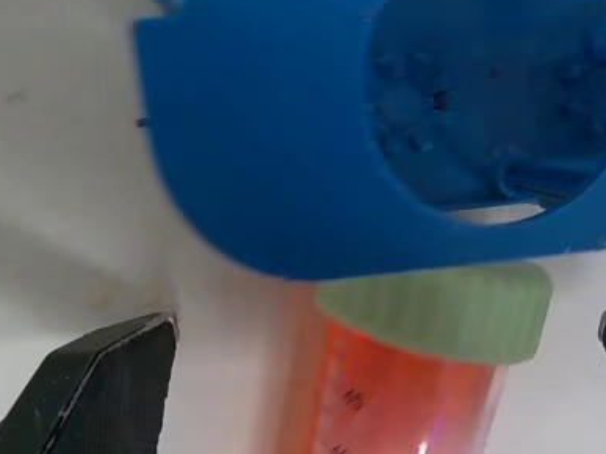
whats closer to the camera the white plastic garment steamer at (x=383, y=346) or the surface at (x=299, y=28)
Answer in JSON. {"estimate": null}
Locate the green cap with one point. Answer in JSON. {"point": [436, 310]}
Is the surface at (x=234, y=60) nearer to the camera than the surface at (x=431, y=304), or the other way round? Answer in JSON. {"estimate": "surface at (x=234, y=60)"}
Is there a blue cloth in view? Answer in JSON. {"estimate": false}
